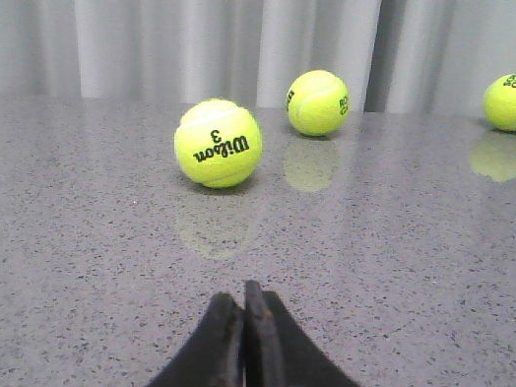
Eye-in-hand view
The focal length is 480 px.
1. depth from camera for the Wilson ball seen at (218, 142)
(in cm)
36.4
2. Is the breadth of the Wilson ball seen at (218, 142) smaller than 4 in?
yes
